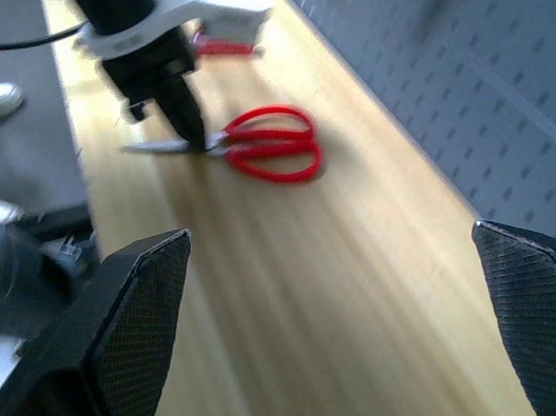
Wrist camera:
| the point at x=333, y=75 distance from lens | 43.8cm |
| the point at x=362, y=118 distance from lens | 39.8cm |
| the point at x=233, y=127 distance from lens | 37.6cm |
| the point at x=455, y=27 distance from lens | 31.9cm |
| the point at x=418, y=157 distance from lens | 37.0cm |
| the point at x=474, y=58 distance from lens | 31.4cm |
